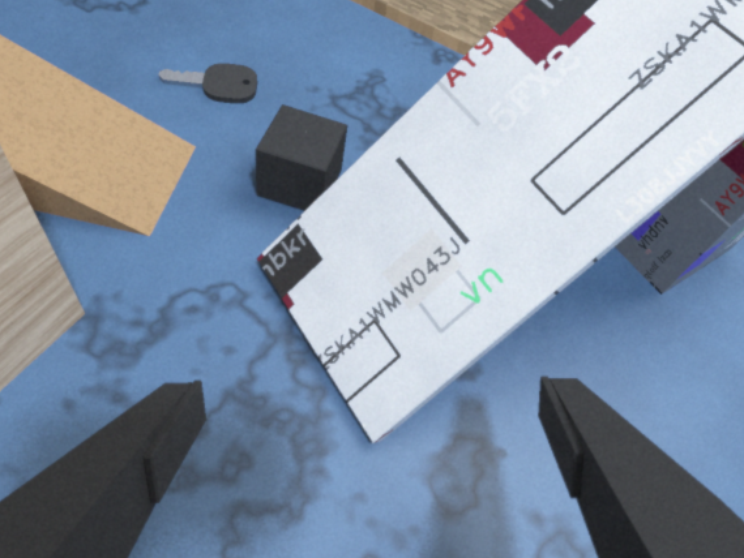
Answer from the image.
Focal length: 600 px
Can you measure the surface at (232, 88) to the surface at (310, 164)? 8.8 centimetres
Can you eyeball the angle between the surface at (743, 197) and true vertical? 0°
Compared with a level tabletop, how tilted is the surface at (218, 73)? 0°
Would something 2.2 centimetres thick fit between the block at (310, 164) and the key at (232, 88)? yes
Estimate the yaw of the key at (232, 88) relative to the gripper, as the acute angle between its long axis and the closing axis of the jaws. 2°
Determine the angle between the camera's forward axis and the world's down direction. 34°
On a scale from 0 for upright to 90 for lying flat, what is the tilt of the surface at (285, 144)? 90°
